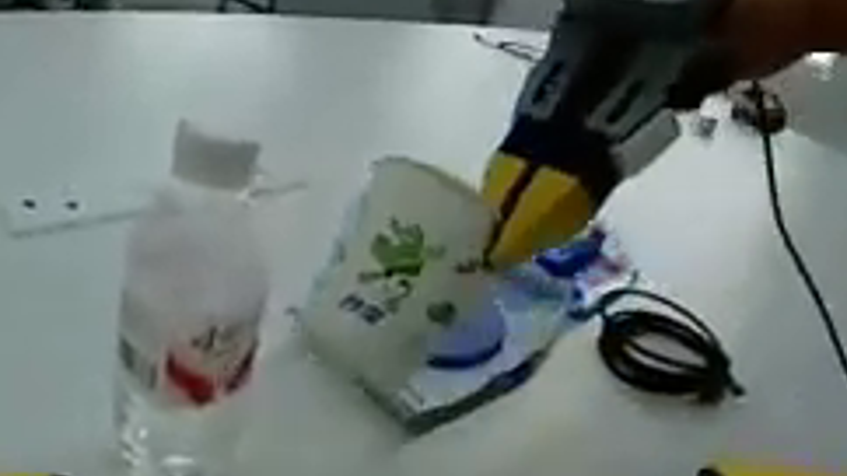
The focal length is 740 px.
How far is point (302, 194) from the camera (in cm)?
65.7
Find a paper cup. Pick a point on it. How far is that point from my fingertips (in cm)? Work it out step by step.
Where the fingertips would meet: at (370, 440), depth ≈ 12.4 cm
Paper cup: at (407, 271), depth ≈ 28.2 cm
Forward = object depth − fingertip depth = 28.2 − 12.4 = 15.8 cm
Right of the fingertips ≈ 1.1 cm
Down from the fingertips ≈ -0.6 cm
Distance = √(forward² + right² + down²) = √(15.8² + 1.1² + (-0.6)²) = 15.8 cm
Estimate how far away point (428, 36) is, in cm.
156.4
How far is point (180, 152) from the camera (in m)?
0.26
